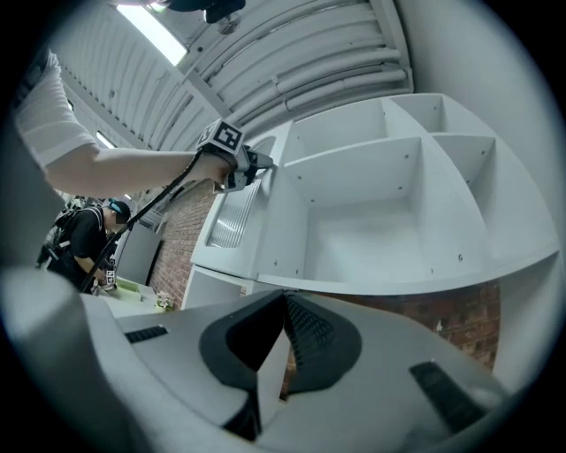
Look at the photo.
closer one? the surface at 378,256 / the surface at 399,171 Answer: surface at 399,171
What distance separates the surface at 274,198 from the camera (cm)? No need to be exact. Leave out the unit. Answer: 34
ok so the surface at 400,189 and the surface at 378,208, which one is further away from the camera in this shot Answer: surface at 378,208
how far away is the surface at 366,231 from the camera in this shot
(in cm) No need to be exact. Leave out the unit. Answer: 42
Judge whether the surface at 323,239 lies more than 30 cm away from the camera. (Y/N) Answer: Y
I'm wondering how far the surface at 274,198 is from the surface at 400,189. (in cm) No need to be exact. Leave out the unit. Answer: 42
